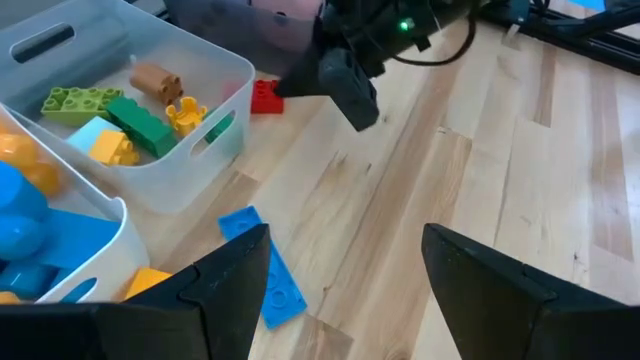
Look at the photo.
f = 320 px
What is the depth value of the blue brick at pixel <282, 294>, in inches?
9.8
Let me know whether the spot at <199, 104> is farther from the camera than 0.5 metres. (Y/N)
N
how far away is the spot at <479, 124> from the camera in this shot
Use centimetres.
39.8
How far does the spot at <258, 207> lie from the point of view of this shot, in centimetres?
29.7
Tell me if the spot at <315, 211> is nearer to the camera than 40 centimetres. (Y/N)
Y
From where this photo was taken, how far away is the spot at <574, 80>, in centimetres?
48.0
